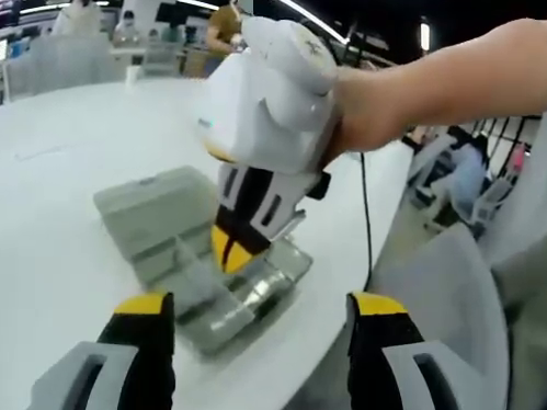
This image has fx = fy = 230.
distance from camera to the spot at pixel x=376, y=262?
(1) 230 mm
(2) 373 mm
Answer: 2
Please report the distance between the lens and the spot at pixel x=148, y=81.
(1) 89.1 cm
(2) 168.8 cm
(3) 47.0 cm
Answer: 1
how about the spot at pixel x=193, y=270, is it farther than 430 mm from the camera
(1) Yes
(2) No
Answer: 2
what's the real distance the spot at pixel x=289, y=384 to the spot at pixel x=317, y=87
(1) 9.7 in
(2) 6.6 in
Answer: 1
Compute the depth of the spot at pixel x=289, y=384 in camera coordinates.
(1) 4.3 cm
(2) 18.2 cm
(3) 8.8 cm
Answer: 2
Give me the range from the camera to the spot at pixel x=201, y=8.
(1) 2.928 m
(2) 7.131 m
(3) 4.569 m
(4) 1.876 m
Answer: 1
